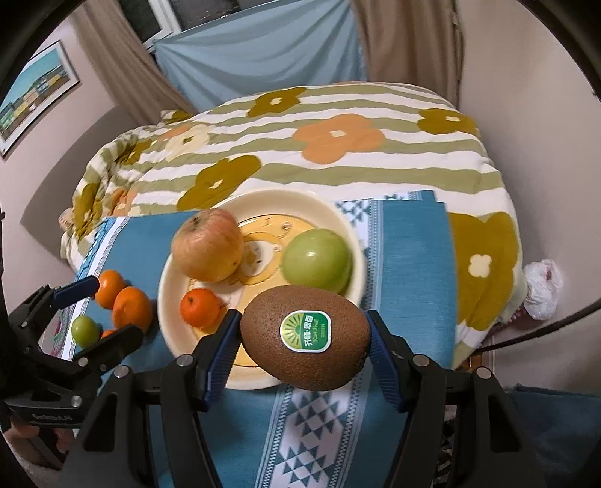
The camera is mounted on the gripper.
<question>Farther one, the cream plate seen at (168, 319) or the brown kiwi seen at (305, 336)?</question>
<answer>cream plate</answer>
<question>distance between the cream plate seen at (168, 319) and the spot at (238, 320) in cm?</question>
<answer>13.2</answer>
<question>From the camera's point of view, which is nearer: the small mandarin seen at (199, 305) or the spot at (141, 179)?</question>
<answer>small mandarin seen at (199, 305)</answer>
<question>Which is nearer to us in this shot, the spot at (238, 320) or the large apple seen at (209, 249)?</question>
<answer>spot at (238, 320)</answer>
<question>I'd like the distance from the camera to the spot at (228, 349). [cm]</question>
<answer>8.9</answer>
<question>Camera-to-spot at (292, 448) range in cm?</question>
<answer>13.7</answer>
